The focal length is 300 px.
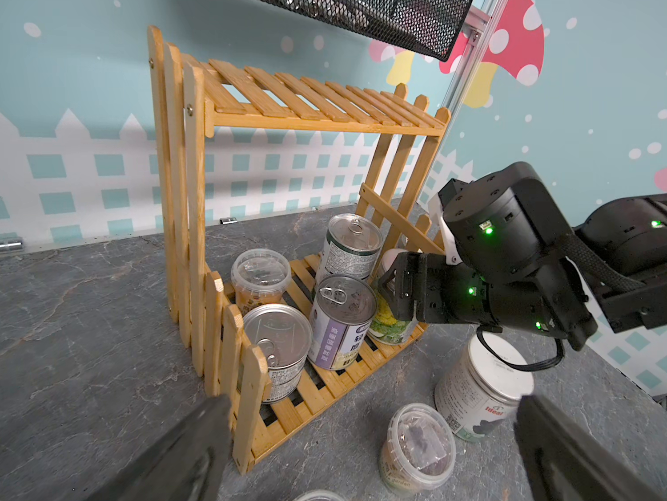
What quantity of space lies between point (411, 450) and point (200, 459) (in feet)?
0.842

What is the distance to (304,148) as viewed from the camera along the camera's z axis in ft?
2.029

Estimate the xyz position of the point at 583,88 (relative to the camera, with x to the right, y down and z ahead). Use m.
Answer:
(0.515, -0.312, 0.546)

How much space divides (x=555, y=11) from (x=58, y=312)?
3.126 feet

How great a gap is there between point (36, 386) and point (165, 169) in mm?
234

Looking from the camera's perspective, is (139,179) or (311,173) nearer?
(139,179)

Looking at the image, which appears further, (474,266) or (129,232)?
(129,232)

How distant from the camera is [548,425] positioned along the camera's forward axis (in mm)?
73

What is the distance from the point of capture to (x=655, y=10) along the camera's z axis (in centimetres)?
44.6

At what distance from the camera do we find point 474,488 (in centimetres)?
32.1

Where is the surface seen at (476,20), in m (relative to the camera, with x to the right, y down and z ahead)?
(0.331, -0.496, 0.641)

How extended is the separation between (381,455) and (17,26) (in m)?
0.554

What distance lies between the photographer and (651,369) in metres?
0.536

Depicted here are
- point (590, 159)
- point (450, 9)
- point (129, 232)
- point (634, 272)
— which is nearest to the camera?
point (634, 272)

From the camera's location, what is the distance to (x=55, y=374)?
32.9 cm

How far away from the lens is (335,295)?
0.350 meters

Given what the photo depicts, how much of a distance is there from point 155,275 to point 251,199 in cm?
23.3

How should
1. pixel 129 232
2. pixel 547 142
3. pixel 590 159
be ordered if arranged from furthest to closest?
1. pixel 547 142
2. pixel 590 159
3. pixel 129 232

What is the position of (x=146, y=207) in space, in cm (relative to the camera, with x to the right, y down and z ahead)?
(-29.2, -6.4, 51.3)

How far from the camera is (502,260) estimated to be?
0.187m

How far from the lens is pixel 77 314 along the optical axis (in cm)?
37.8

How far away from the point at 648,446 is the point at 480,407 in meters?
0.356

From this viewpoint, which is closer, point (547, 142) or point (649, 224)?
point (649, 224)
